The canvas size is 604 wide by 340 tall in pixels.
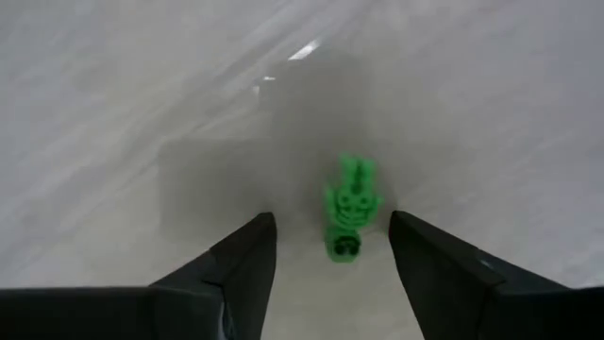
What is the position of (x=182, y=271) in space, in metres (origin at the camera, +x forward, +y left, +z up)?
(0.065, 0.026, -0.021)

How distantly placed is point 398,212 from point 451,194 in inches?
0.81

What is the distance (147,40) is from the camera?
95mm

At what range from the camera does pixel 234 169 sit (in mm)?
104

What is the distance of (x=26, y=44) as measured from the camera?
0.093m

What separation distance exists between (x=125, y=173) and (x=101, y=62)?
0.118 feet

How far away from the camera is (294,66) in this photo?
9.7 centimetres

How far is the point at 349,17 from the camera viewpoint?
9.5cm

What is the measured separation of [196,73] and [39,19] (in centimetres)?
4.9

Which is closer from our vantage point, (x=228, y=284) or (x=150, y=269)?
(x=228, y=284)

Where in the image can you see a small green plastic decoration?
[348, 204]

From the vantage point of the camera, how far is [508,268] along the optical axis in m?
0.065

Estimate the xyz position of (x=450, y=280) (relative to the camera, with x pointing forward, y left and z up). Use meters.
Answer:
(0.070, -0.034, -0.025)

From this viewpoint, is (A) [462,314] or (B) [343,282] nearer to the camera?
(A) [462,314]

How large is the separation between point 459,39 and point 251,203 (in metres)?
0.087

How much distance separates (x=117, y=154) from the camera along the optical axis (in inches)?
4.00

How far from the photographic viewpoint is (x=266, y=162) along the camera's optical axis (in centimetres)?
10.3

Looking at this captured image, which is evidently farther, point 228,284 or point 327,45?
point 327,45
